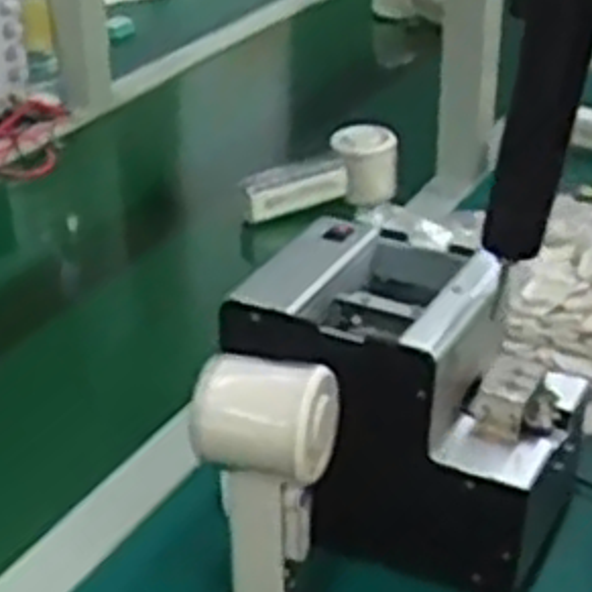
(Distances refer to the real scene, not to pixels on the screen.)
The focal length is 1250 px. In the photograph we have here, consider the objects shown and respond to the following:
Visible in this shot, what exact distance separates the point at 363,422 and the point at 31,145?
27.90 inches

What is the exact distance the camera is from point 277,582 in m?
0.64

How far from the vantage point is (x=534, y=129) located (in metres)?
0.63

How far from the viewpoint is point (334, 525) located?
688mm

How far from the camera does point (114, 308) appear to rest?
1657mm

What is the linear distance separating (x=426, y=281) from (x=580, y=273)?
25.4 centimetres

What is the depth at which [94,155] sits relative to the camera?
1.44m

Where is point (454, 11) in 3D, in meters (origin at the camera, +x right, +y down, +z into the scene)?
(0.145, -0.259, 1.166)

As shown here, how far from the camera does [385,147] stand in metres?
1.15

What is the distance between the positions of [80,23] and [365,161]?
0.39 metres

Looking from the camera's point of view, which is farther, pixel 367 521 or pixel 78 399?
pixel 78 399

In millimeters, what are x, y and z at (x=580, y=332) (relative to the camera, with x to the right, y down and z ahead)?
(205, 26, 899)

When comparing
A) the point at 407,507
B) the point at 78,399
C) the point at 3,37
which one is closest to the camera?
the point at 407,507

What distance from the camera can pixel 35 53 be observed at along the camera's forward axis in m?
1.36

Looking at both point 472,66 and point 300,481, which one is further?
point 472,66

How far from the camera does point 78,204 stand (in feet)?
4.76

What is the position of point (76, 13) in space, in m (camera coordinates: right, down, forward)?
(-0.230, -0.295, 1.349)

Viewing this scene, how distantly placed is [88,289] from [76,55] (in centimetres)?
35.6

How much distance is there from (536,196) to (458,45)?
21.75 inches

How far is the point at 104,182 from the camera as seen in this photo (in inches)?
58.37

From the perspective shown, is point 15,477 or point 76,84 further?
point 15,477

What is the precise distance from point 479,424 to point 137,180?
5.981 feet

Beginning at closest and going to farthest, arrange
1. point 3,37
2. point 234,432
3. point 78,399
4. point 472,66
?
point 234,432 < point 472,66 < point 3,37 < point 78,399
